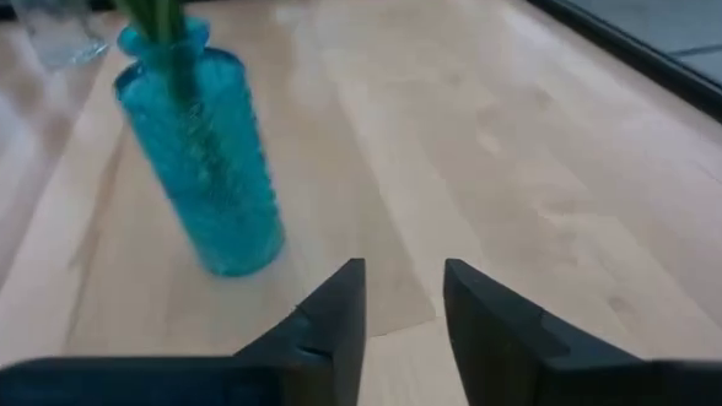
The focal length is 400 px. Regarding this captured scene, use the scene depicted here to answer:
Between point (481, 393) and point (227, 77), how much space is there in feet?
0.511

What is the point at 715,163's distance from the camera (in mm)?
294

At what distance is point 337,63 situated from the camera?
16.66 inches

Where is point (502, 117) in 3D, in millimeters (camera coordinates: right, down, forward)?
(124, -75, 344)

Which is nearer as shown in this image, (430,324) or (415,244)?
(430,324)

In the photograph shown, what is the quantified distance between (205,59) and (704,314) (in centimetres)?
28.2

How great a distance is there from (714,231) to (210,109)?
1.010 ft

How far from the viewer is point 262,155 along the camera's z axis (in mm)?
210

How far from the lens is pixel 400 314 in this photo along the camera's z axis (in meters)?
0.214

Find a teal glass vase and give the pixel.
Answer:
(205, 167)

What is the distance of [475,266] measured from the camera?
234 mm

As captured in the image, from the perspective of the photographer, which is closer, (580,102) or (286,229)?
(286,229)

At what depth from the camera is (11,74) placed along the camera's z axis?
0.421 meters

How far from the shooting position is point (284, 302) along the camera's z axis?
220 mm

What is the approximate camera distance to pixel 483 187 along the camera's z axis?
282mm

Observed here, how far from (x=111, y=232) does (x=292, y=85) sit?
0.211 meters

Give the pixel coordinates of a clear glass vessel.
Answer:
[54, 26]

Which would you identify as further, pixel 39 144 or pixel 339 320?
pixel 39 144

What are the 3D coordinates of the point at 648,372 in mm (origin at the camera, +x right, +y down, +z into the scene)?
(29, 17, 39)
